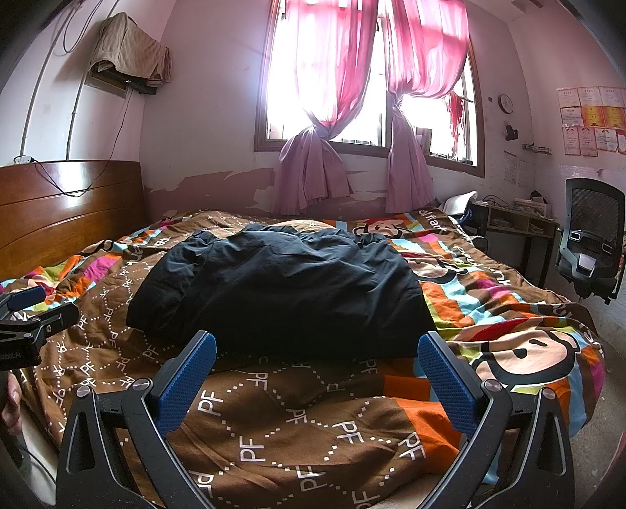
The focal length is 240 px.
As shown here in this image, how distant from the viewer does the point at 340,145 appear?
152.3 centimetres

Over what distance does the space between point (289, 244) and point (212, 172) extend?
1.397m

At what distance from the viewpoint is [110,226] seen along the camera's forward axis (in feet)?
3.513

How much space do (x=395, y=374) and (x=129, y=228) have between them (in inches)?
68.79

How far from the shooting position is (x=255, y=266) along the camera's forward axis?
0.385m

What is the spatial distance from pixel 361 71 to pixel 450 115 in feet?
2.738

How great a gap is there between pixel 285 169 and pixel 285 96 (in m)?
0.566

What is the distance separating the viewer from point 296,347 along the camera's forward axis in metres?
0.337

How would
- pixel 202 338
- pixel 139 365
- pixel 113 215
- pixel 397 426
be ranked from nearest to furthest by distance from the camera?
pixel 202 338, pixel 397 426, pixel 139 365, pixel 113 215

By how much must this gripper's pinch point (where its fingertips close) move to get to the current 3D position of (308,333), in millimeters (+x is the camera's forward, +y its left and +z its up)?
(208, 12, -60)

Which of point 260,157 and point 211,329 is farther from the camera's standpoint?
point 260,157

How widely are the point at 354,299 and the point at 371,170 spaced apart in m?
1.455

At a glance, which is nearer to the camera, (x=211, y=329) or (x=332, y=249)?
(x=211, y=329)

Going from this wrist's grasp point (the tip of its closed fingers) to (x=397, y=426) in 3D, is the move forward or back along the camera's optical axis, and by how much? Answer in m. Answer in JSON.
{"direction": "forward", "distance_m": 0.082}

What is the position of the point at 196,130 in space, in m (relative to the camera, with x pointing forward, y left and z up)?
(1.374, 0.853, 0.968)

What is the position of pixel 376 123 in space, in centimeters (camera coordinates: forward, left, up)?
(150.7, -44.1, 103.8)

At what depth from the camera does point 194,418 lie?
205 mm

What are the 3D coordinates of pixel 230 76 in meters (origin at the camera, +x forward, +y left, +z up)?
(1.257, 0.617, 1.365)

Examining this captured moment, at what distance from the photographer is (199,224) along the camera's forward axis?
116.9cm

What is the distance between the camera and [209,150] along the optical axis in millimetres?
1440

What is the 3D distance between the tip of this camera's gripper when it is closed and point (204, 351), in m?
0.061

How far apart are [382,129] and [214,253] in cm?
157.8

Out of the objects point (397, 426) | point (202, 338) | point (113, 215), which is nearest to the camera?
point (202, 338)

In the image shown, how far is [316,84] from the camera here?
4.312 ft

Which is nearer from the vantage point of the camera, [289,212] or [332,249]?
[332,249]

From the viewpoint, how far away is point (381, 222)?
58.25 inches

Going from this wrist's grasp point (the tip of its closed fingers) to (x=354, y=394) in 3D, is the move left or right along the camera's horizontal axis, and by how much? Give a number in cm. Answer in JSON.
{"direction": "right", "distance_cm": 5.1}
